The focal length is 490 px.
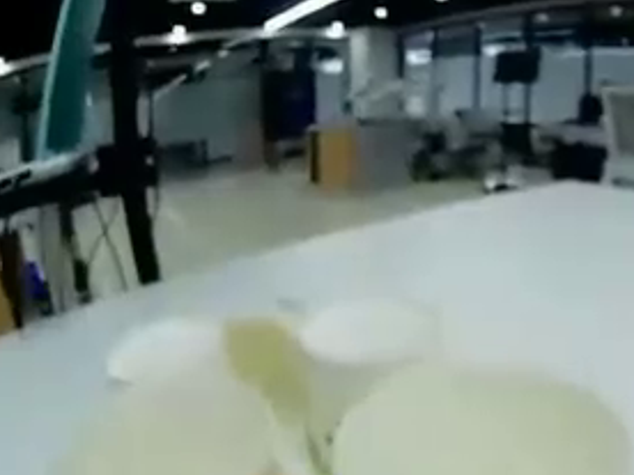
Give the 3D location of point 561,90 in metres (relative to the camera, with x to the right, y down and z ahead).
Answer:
(2.504, -1.648, 4.587)

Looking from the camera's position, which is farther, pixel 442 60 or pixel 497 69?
pixel 442 60

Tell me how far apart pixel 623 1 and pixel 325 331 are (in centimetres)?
551.0

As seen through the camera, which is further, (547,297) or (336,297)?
(336,297)

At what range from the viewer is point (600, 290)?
0.367 m

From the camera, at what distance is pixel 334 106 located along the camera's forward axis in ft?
18.379

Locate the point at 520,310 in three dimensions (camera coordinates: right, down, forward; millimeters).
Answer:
(157, 57, 351)

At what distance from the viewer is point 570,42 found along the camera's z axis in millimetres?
4437

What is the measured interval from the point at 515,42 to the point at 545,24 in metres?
0.399

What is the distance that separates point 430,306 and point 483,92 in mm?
5237

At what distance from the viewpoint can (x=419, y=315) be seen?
0.182 m

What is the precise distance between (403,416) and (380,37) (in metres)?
5.773

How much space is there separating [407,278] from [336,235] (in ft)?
0.652

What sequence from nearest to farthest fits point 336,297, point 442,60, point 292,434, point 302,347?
1. point 302,347
2. point 292,434
3. point 336,297
4. point 442,60

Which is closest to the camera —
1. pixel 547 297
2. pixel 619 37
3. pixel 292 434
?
pixel 292 434

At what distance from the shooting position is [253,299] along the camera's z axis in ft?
1.471

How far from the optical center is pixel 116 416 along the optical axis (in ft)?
0.439

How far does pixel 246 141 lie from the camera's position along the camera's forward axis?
19.370ft

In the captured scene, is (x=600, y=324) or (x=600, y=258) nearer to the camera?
(x=600, y=324)

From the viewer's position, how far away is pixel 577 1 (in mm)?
4297

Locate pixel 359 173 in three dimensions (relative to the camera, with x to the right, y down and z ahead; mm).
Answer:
(439, -682, 5186)

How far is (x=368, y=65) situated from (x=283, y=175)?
1.626 m

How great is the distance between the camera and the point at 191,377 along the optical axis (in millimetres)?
154
